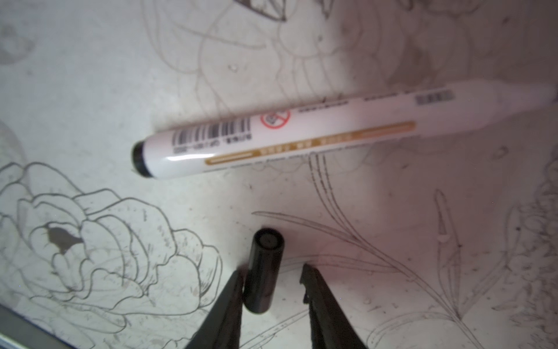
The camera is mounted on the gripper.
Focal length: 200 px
To reach the black cap at (138, 161), the pen cap at (268, 242) would have to move horizontally in the image, toward the left.
Looking at the image, the black cap at (138, 161) is positioned relative to the pen cap at (268, 242) in this vertical direction: up.
